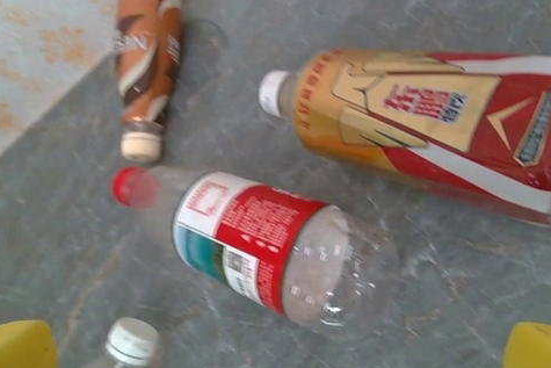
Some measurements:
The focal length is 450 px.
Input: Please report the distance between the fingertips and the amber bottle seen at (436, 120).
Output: 14.4 centimeters.
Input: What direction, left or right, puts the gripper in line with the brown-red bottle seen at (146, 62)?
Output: Left.
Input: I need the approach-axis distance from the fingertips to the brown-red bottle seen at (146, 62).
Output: 32.1 centimeters.
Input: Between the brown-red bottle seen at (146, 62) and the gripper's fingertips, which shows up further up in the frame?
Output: The brown-red bottle seen at (146, 62).
